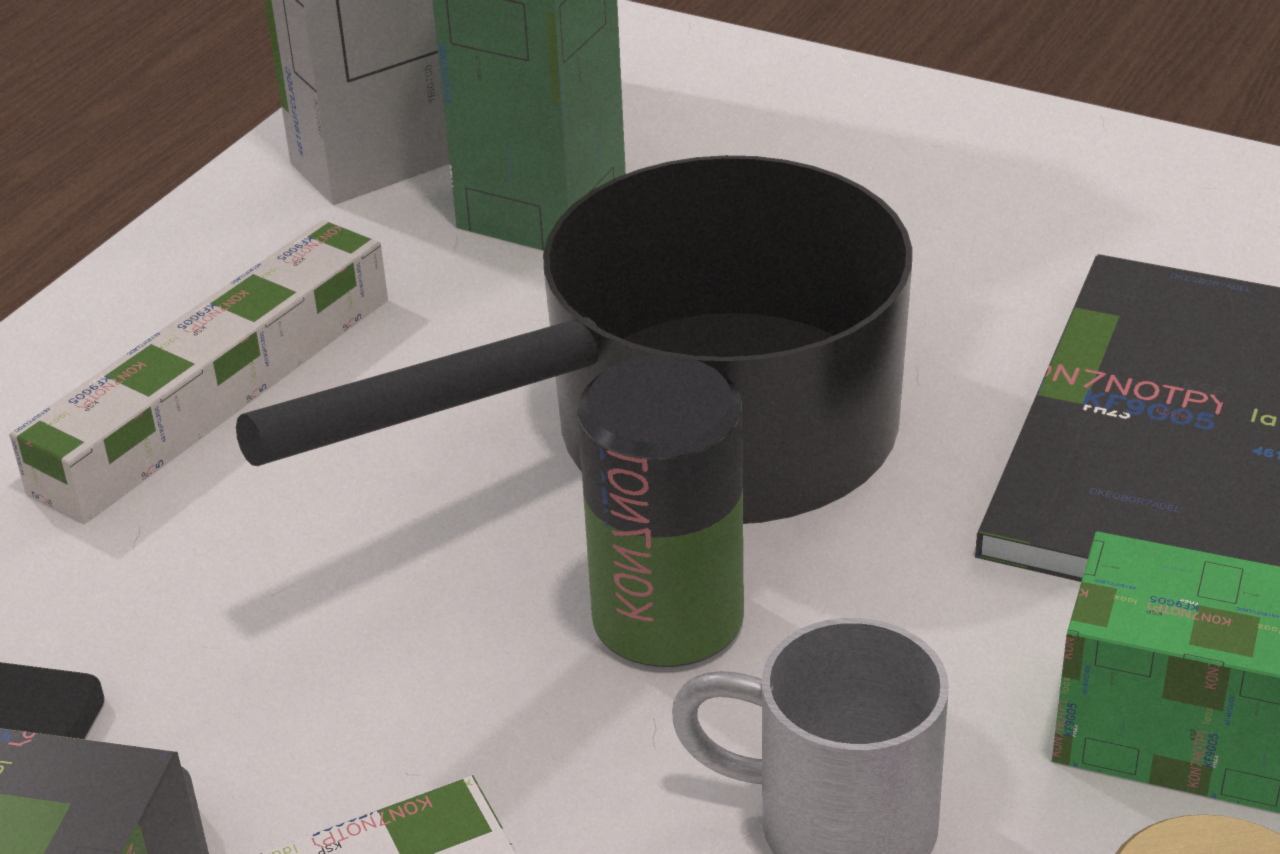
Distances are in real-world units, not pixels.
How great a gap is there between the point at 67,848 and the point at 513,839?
0.830 ft

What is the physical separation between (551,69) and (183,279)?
23.5 cm

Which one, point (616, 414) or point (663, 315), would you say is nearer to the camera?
point (616, 414)

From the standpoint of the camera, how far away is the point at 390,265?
116.9cm

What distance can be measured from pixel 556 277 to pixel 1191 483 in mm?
307

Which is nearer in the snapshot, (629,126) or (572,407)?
(572,407)

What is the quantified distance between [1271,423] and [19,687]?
575 millimetres

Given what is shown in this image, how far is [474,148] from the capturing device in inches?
45.45

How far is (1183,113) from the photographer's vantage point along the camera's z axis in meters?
2.463

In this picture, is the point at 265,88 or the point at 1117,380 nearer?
the point at 1117,380

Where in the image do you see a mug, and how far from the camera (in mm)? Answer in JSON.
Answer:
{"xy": [841, 704], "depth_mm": 853}

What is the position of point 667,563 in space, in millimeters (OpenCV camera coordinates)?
(11, 55, 878)

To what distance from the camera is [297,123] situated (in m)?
1.219

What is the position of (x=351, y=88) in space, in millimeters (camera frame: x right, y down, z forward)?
(-158, -185, 1185)

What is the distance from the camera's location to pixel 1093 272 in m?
1.112

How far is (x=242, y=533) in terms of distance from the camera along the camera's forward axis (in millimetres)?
999

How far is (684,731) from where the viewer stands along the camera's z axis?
837mm

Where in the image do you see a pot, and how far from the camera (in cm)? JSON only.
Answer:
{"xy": [693, 294], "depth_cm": 110.6}

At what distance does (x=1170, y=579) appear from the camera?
0.845 meters
